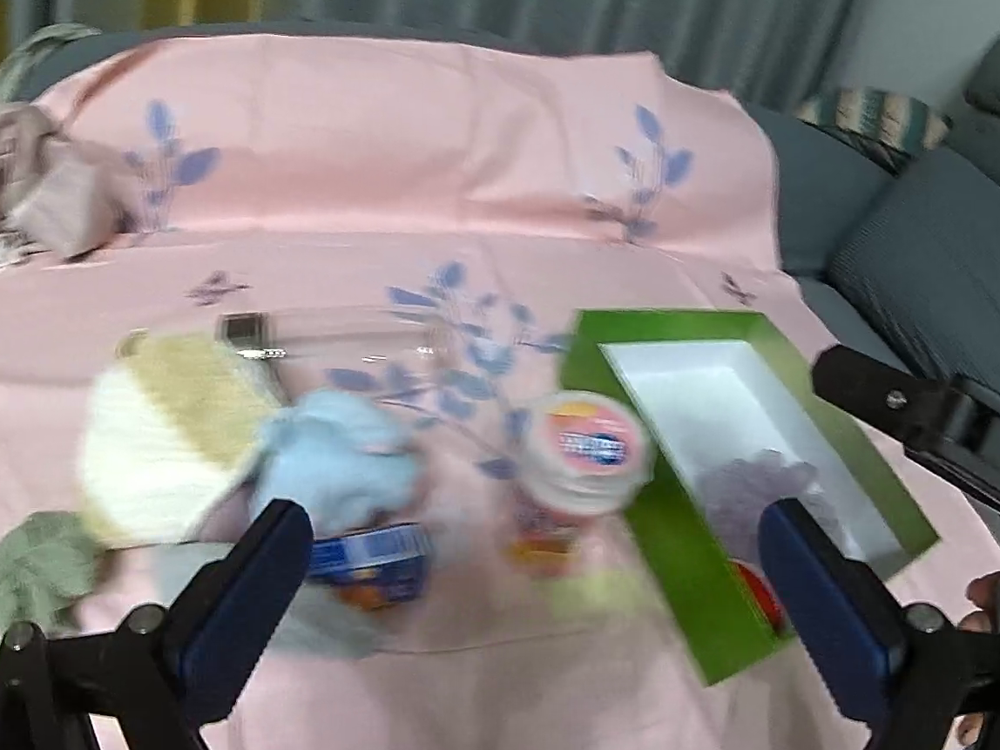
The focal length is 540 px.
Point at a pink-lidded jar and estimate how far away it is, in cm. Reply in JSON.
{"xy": [584, 456], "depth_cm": 24.6}
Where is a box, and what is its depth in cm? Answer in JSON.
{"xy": [372, 570], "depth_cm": 23.3}
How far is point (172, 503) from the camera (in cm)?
22.6
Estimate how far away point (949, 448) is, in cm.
9.5
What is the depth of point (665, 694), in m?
0.254
